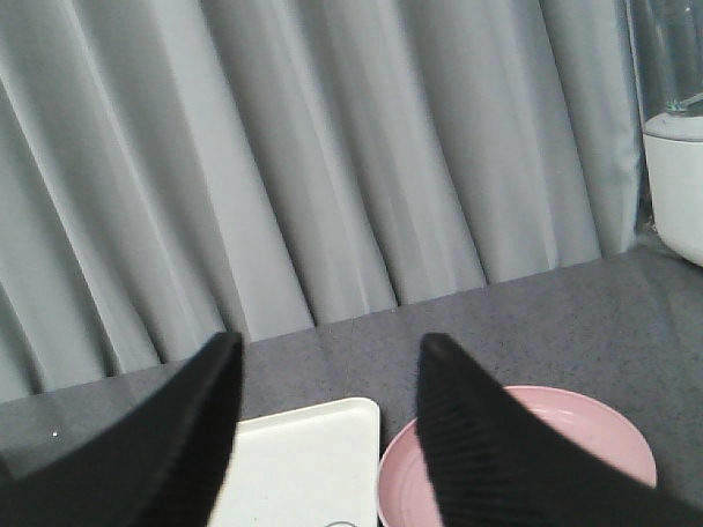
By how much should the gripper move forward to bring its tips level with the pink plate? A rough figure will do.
28 centimetres
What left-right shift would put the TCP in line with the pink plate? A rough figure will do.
20 centimetres to the right
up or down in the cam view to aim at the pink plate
down
